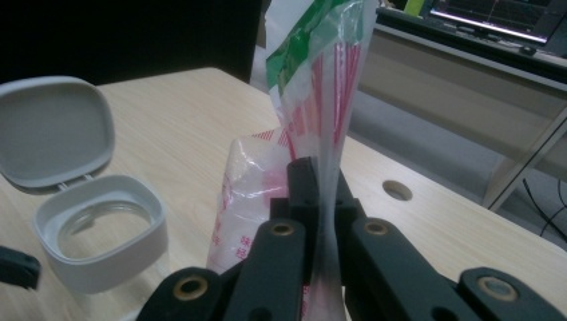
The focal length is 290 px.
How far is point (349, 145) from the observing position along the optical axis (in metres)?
0.561

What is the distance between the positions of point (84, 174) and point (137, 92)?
1.267ft

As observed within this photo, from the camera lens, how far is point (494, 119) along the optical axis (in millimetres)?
1366

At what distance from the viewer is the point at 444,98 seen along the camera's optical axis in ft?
4.838

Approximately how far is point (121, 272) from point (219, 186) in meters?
0.210

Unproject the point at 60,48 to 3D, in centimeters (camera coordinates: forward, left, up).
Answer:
(76.9, 59.2, 29.7)

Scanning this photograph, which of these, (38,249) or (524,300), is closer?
(524,300)

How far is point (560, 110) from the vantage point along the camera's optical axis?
120.7 cm

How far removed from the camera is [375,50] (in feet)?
5.218

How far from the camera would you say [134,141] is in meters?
0.442

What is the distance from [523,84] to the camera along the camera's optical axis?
124.7 centimetres

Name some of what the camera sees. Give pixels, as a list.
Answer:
- bag (314, 87)

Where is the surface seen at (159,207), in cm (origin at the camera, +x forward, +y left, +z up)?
(22.0, 9.4, -3.6)

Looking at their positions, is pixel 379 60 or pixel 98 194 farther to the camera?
pixel 379 60

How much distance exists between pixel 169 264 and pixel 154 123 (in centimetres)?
27.9

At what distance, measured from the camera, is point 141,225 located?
12.77 inches

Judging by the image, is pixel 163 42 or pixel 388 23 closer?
pixel 163 42

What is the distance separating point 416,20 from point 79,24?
125.7cm
